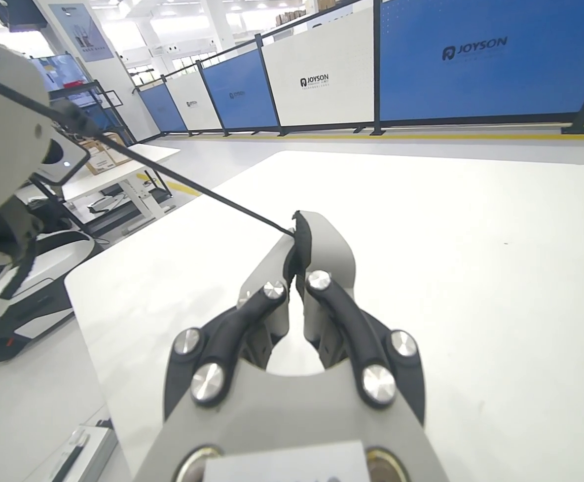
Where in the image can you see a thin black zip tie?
(180, 178)

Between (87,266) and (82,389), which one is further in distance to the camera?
(82,389)

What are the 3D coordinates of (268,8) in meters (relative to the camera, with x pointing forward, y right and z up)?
(4.152, -0.446, 4.611)

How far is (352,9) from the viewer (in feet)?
5.80

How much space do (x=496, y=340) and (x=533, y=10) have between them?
2.29 m

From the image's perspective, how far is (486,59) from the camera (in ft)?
4.89

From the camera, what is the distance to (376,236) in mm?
299

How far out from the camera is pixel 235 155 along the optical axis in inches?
106.22

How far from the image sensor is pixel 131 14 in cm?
405.6

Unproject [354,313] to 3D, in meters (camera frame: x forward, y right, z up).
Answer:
(0.078, 0.022, -0.025)

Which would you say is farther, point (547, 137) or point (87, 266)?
point (547, 137)

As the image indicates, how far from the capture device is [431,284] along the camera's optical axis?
0.749 feet

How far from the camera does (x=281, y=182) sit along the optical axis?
495 millimetres

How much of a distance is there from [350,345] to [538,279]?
0.26 meters

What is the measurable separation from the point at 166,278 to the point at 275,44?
2865 mm

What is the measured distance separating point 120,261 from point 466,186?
0.58m

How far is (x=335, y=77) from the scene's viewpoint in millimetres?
2123

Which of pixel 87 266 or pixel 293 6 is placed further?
pixel 293 6
